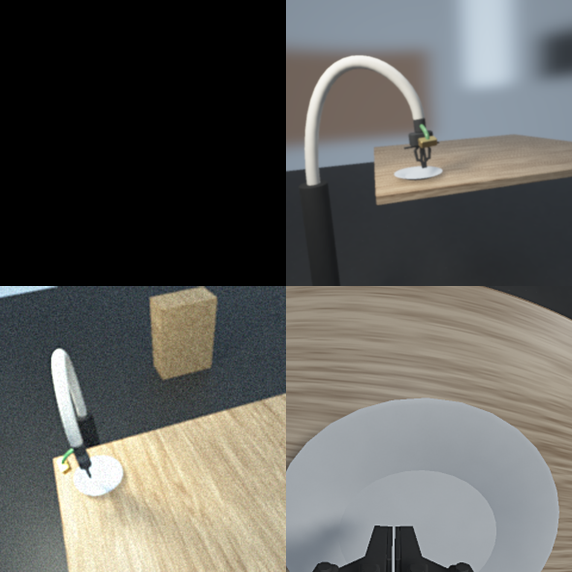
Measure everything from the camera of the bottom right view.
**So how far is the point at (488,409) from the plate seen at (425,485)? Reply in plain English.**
Looks like 5.4 cm.

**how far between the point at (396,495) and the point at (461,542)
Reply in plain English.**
Around 5.3 cm.

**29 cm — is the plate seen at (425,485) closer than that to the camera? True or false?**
True.

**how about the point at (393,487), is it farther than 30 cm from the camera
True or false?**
False.

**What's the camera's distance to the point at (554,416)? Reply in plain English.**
Maybe 13.3 cm.

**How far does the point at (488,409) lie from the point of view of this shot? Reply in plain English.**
Approximately 12.9 cm.

